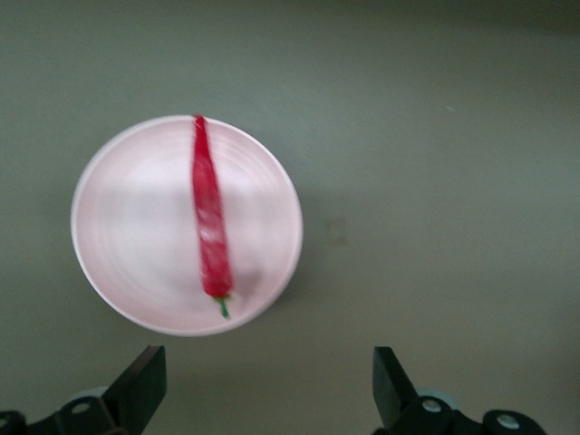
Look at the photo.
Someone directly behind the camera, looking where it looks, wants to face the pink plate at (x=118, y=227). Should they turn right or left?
Left.
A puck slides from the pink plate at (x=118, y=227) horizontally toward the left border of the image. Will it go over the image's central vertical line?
No.
